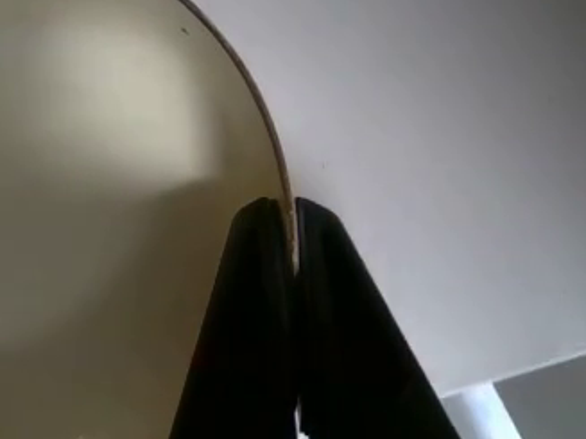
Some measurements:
Q: Depth of the point at [131, 429] from the viewer? Round it. Tell me briefly.
A: 17 cm, roughly.
Q: Depth of the point at [24, 427] from the viewer? Round it. Tell me briefly.
A: 17 cm, roughly.
Q: Depth of the point at [90, 242] from the viewer? Round it. Tell me briefly.
A: 17 cm, roughly.
Q: Depth of the point at [90, 414] from the viewer? Round it. Tell me briefly.
A: 17 cm, roughly.
Q: Depth of the point at [79, 309] from the viewer? Round it. Tell me briefly.
A: 17 cm, roughly.
Q: Depth of the point at [49, 420] from the viewer? Round it. Tell me briefly.
A: 17 cm, roughly.
